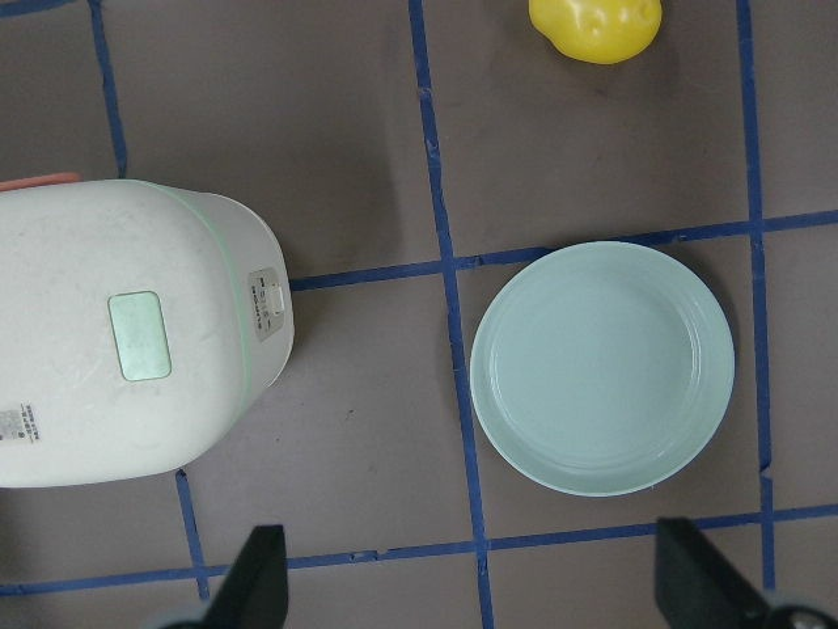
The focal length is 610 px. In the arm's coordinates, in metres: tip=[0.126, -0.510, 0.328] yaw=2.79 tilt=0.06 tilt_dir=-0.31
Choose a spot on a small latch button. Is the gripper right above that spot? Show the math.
Small latch button: pixel (269, 302)
Going straight down, the gripper lands at: (461, 346)
Offset right in the image ≈ -0.123 m
Offset up in the image ≈ 0.048 m
Image right, in the arm's axes = (cos(yaw), sin(yaw)) = (cos(2.79), sin(2.79)) = (-0.939, 0.344)
Image up, in the arm's axes = (-sin(yaw), cos(yaw)) = (-0.344, -0.939)
Move = offset right × image right + offset up × image up = -0.123 × (-0.939, 0.344) + 0.048 × (-0.344, -0.939) = (0.099, -0.087) m
New position = tip + move = (0.126, -0.510) + (0.099, -0.087) = (0.225, -0.597) m
Length of the move = √(0.099² + (-0.087)²) = 0.132 m
Lined up (within 0.02 m)? 0.132 ≥ 0.02, so no
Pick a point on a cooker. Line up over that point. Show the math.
Cooker: pixel (131, 334)
Going straight down, the gripper lands at: (461, 346)
Offset right in the image ≈ -0.168 m
Offset up in the image ≈ 0.037 m
Image right, in the arm's axes = (cos(yaw), sin(yaw)) = (cos(2.79), sin(2.79)) = (-0.939, 0.344)
Image up, in the arm's axes = (-sin(yaw), cos(yaw)) = (-0.344, -0.939)
Move = offset right × image right + offset up × image up = -0.168 × (-0.939, 0.344) + 0.037 × (-0.344, -0.939) = (0.145, -0.093) m
New position = tip + move = (0.126, -0.510) + (0.145, -0.093) = (0.271, -0.603) m
Length of the move = √(0.145² + (-0.093)²) = 0.172 m
Lined up already (within 0.02 m)? 0.172 ≥ 0.02, so no
